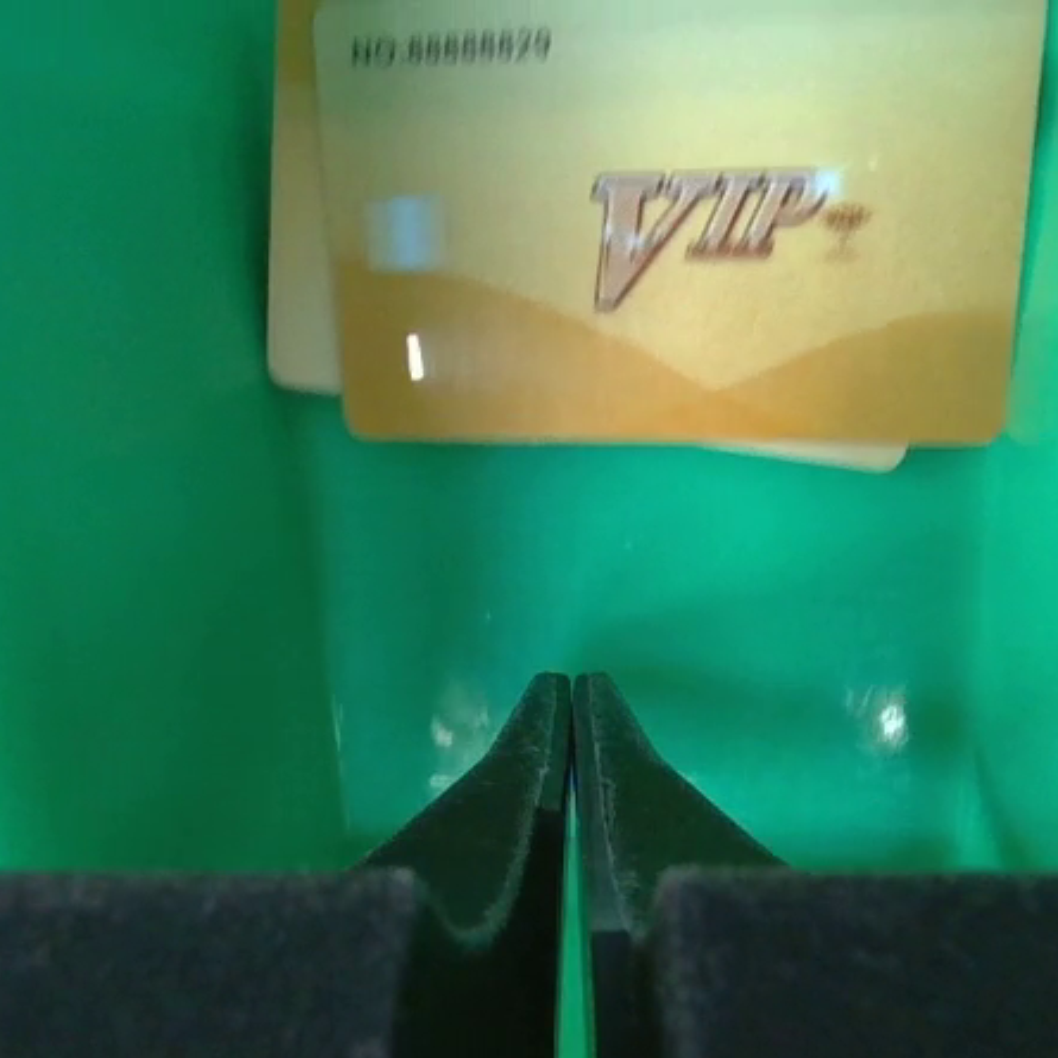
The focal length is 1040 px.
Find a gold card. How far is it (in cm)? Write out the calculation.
Pixel: (678, 196)
Opposite edges: (329, 222), (1023, 222)
Size in the image = 1023 - 329 = 694 px
Real size ~ 8.4 cm
Distance from the camera = focal length * real size / size in the image = 1040 * 8.4 / 694 = 12.6 cm
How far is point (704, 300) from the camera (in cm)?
12.7
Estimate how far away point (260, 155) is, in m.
0.134
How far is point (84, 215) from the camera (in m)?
0.101
